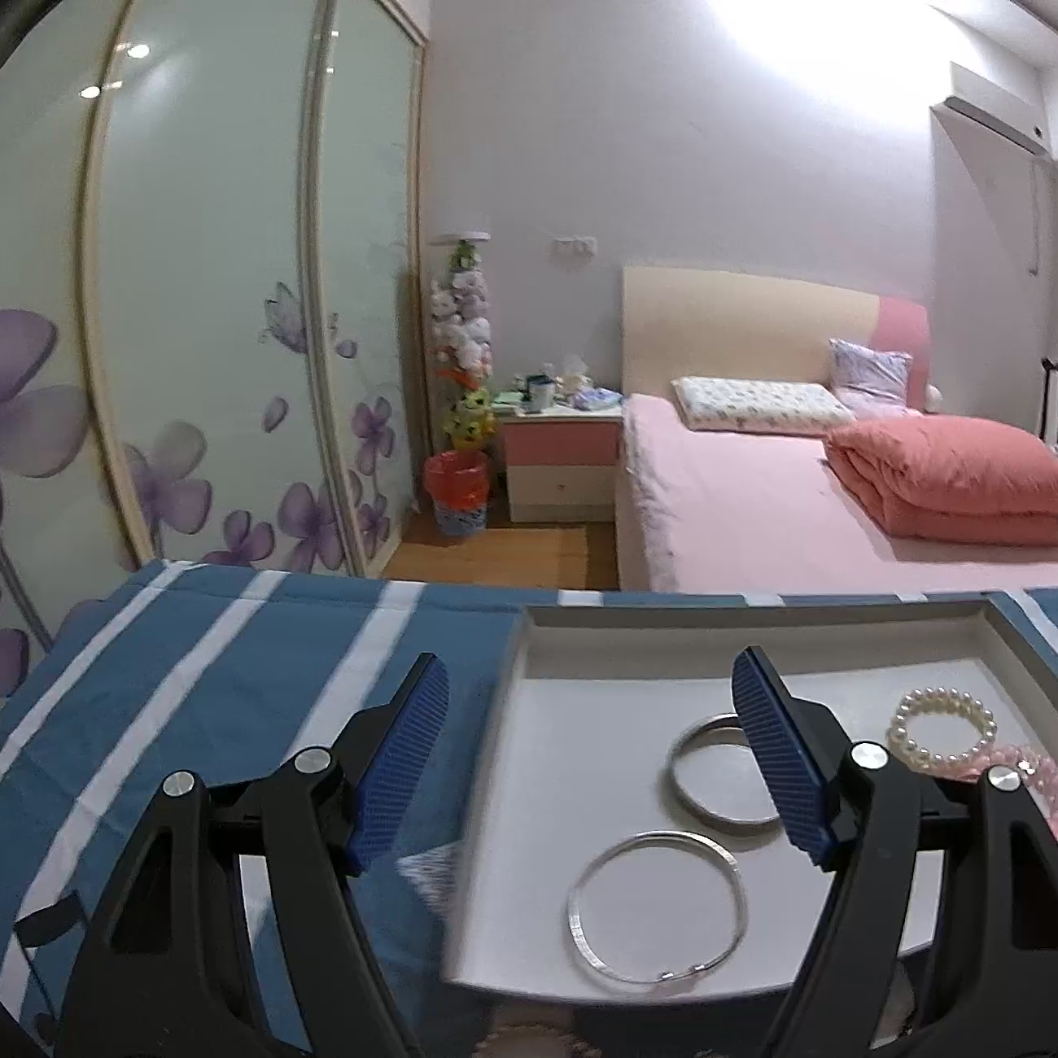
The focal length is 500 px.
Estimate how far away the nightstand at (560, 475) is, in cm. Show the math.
True span ≈ 45.2 cm
Endpoints: (560, 407), (561, 521)
Apparent span = √((561 − 560)² + (521 − 407)²) = 114 px
Depth = focal length × true span / apparent span = 500 × 45.2 / 114 = 198.2 cm
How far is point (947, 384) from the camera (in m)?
2.009
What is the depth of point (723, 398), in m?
1.730
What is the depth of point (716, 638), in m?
0.279
